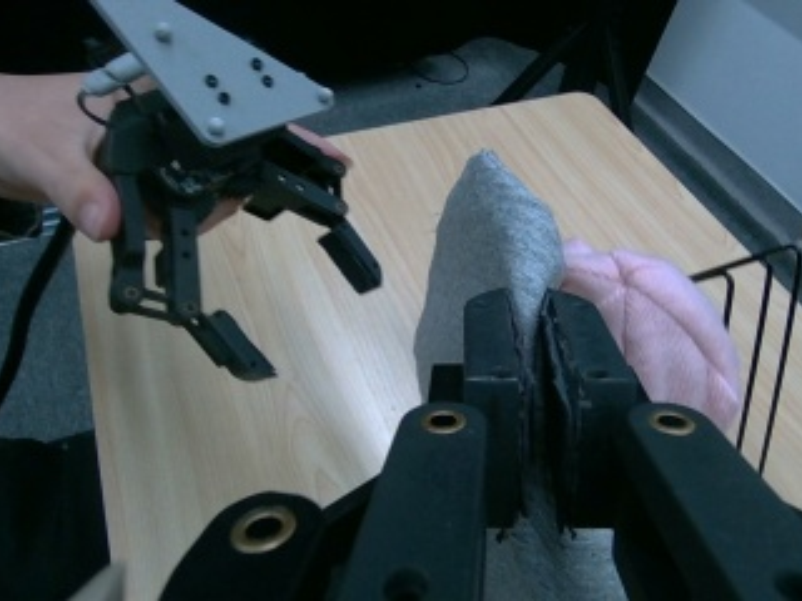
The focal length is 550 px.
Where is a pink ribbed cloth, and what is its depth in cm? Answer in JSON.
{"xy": [660, 314], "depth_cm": 24.3}
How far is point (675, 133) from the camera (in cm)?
170.8
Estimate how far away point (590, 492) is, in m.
0.079
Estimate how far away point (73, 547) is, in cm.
35.7
